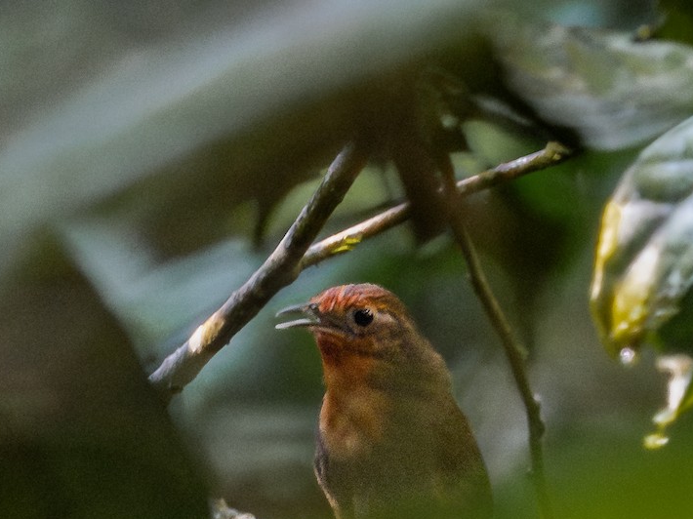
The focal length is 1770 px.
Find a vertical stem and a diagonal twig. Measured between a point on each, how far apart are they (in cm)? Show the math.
Vertical stem: pixel (514, 367), depth: about 44.9 cm
Diagonal twig: pixel (313, 258), depth: about 47.4 cm
Difference in the image plane: about 5.9 cm
Depth difference = 47.4 - 44.9 = 2.5 cm
Distance = sqrt(difference in the image plane^2 + depth difference^2) = sqrt(5.9^2 + 2.5^2) = 6.4 cm
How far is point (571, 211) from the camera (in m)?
0.511
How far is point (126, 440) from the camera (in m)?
0.363
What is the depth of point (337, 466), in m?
0.572
